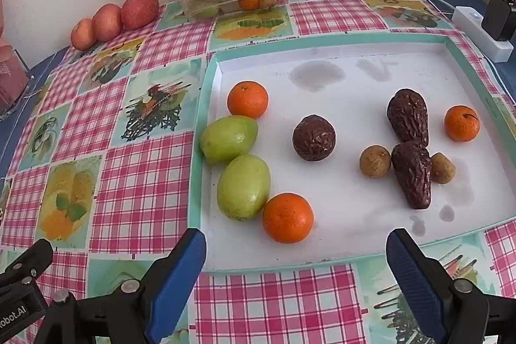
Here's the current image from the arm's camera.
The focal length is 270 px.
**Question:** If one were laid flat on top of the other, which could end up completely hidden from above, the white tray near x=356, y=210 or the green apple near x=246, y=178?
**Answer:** the green apple

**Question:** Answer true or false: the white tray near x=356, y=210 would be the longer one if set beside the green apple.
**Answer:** true

